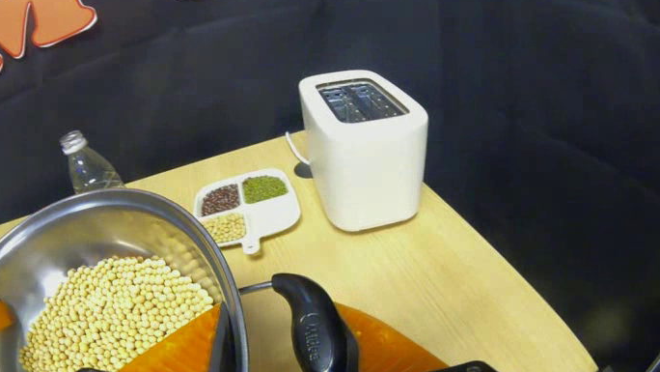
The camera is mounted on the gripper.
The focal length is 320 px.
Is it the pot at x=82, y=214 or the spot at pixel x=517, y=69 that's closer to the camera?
The pot at x=82, y=214
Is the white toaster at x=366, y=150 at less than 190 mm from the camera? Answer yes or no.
No
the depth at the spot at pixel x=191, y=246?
About 171 mm
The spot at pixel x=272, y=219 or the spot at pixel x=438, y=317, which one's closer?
The spot at pixel x=438, y=317
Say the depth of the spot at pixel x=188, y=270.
About 190 mm
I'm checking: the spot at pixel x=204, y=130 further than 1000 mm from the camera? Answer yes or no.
No
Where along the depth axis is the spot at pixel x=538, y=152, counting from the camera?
About 607 mm
